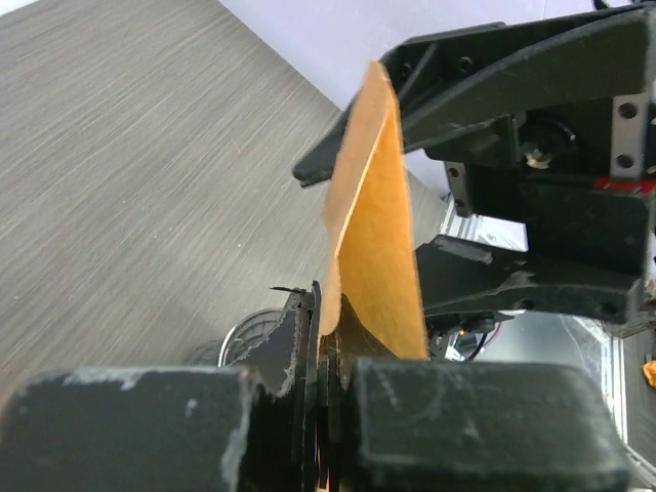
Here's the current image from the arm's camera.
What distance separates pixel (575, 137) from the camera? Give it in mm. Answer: 165 mm
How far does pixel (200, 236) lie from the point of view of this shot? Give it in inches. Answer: 20.9 in
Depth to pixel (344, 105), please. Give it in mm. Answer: 774 mm
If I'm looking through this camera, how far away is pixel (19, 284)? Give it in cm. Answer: 40.8 cm
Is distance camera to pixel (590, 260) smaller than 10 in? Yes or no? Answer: yes
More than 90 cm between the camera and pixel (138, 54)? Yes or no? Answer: no
